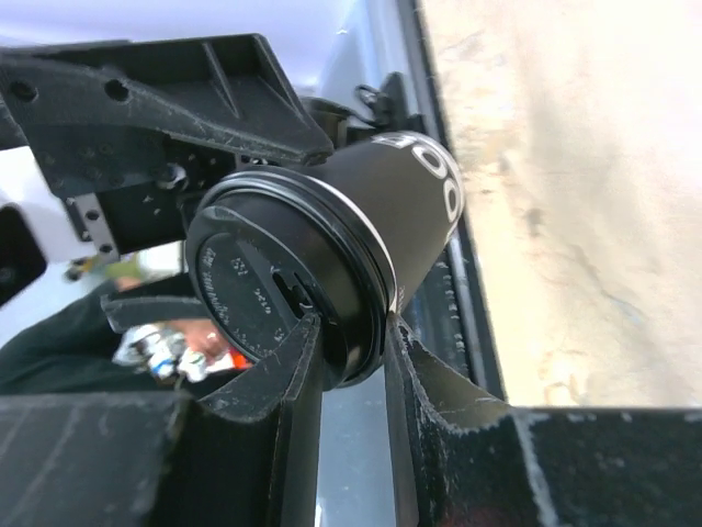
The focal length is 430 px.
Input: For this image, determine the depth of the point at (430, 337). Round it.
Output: roughly 0.44 m
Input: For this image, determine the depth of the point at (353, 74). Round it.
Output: roughly 0.62 m
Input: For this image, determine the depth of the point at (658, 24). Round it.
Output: roughly 0.24 m
